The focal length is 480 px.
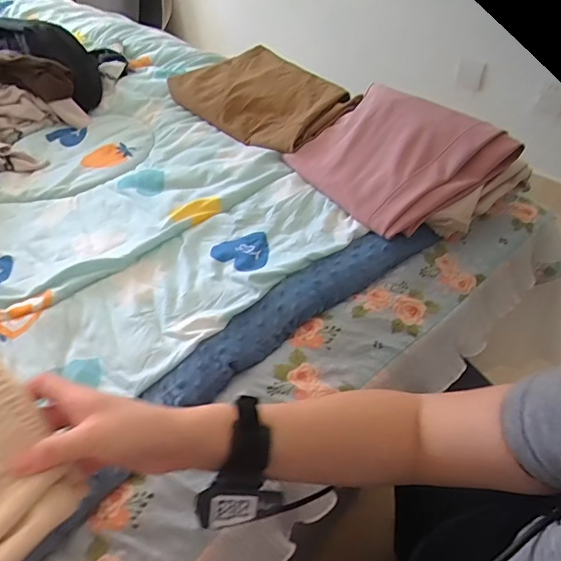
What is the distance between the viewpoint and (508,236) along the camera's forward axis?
0.71 m

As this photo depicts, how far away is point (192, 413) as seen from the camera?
395 millimetres

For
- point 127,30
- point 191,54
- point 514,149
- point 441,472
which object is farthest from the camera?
point 127,30

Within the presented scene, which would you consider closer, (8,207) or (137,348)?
(137,348)

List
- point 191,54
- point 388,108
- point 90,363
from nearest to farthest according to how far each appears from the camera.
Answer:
point 90,363, point 388,108, point 191,54

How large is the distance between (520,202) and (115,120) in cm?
79.1

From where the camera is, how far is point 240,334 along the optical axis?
0.58 metres

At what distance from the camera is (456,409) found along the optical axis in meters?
0.41

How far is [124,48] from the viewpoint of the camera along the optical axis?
123.6 cm

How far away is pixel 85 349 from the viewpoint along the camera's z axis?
59.2 cm

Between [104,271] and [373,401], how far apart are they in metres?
0.41

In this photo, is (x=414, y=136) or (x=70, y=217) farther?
(x=70, y=217)

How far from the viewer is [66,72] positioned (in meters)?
0.99

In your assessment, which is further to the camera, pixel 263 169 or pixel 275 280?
pixel 263 169

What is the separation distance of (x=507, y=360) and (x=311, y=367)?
1.915 ft

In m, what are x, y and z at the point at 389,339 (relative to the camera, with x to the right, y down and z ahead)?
(0.141, 0.077, 0.621)

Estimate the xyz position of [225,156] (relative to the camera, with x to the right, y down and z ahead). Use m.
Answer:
(-0.096, -0.218, 0.845)

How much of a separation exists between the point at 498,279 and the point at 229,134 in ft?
1.75

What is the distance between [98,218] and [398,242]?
47.4cm

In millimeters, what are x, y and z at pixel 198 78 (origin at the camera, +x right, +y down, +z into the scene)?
(-167, -409, 975)

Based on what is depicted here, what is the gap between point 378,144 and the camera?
2.385 feet

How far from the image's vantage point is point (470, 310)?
68.4 centimetres

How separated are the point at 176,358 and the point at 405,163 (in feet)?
1.36
